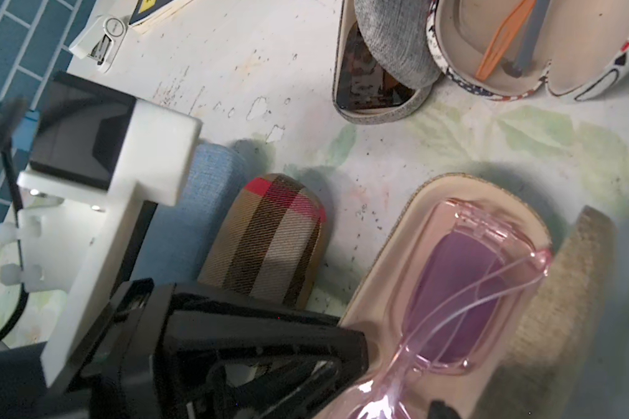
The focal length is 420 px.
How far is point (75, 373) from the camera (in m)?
0.121
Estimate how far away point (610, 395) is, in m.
0.150
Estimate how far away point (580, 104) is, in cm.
18.7
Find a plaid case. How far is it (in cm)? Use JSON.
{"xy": [268, 248], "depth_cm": 22.3}
